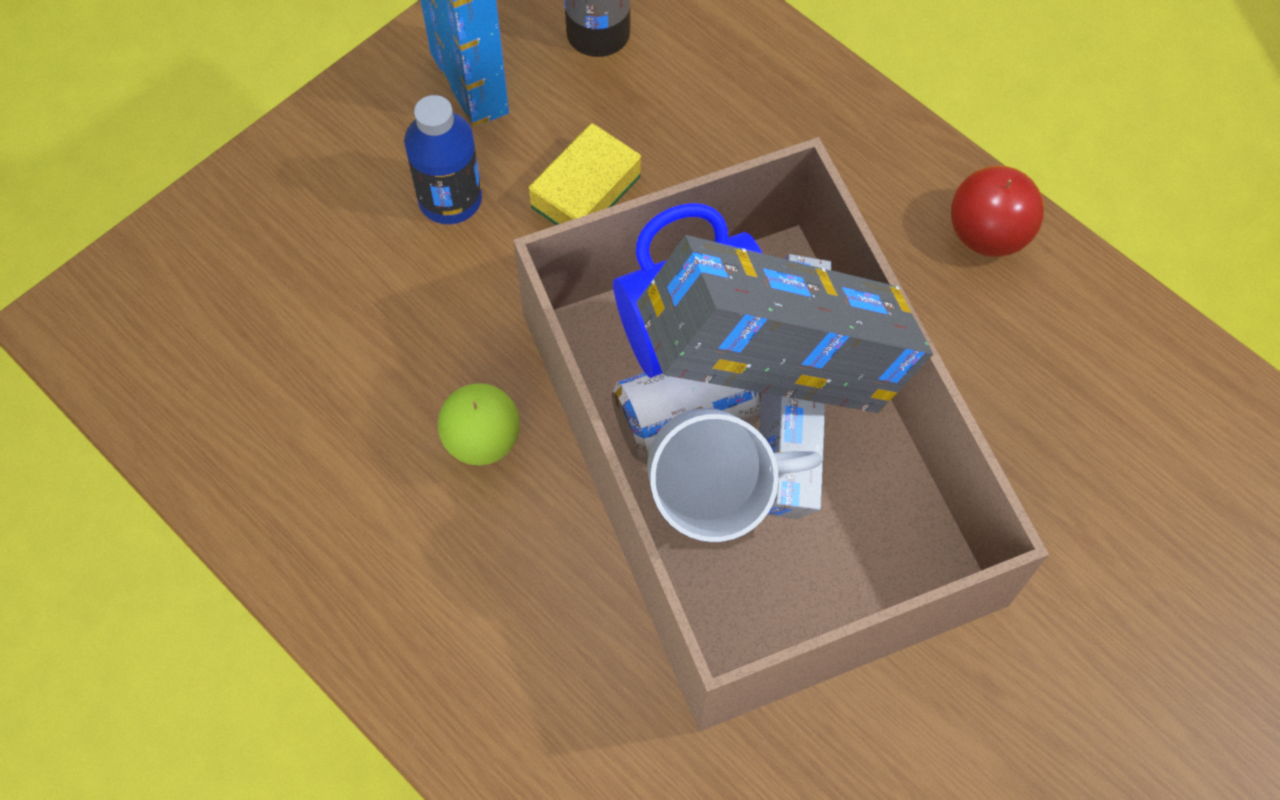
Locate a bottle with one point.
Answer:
[443,162]

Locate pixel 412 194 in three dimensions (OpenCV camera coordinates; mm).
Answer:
(-200, -181, 1290)

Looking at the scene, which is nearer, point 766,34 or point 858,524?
point 858,524

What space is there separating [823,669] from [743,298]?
0.29 m

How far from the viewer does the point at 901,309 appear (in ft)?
3.54

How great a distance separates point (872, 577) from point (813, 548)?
0.166 ft

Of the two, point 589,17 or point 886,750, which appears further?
point 589,17

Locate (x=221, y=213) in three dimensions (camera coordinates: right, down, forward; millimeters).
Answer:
(-365, -163, 1280)

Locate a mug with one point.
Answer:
(717, 474)

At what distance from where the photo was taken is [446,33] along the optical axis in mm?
1247

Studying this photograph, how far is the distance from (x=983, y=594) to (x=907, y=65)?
135.2 centimetres

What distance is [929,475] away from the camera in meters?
1.18

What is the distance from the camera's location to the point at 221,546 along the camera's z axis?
1.15 m

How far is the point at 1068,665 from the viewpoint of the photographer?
1114 millimetres

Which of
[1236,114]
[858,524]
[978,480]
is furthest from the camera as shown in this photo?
[1236,114]

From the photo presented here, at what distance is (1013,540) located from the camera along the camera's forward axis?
1059mm

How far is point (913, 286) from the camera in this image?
125.5cm

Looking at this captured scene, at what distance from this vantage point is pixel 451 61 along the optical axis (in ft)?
4.20

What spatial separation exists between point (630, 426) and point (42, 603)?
3.509ft
